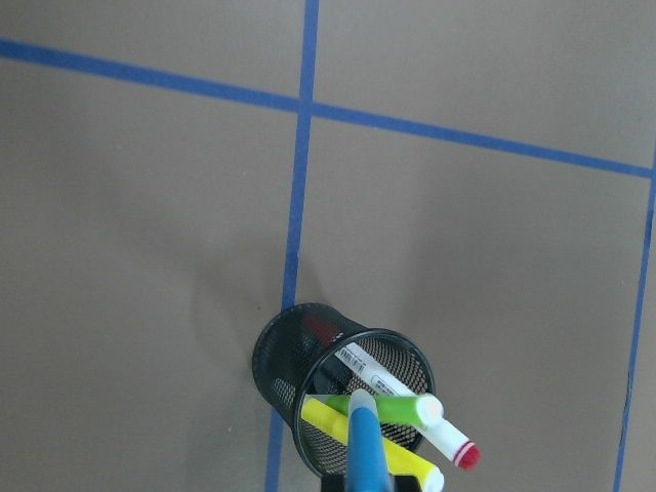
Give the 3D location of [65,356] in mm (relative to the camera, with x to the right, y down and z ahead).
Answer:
(-168, 71, 301)

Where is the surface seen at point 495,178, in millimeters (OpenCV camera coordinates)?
(149, -58, 422)

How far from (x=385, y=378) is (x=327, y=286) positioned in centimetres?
9.1

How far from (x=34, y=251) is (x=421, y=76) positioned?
308 millimetres

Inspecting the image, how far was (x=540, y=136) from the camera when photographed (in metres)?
0.437

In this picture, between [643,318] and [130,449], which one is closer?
[130,449]

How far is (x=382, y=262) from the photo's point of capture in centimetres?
38.4

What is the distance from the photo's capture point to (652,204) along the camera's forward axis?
19.87 inches

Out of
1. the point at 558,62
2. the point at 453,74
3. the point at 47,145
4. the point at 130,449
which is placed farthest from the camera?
the point at 558,62

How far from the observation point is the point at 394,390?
30.0 cm

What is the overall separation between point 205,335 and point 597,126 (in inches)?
16.38

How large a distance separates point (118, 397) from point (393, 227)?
23.6cm

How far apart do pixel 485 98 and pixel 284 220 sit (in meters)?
0.210

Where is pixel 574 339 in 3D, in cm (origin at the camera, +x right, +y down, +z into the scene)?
(24.8, 9.6, 47.5)

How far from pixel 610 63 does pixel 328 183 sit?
1.068 feet

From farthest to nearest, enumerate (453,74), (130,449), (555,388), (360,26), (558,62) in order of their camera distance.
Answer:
(555,388)
(558,62)
(453,74)
(360,26)
(130,449)

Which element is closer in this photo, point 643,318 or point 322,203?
point 322,203

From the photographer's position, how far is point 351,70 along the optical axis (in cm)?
36.0

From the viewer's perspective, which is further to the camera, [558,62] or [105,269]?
[558,62]

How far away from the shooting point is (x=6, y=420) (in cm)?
29.2

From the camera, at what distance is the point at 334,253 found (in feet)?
1.205

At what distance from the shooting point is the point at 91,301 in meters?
0.304

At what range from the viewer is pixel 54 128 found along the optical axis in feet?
0.947
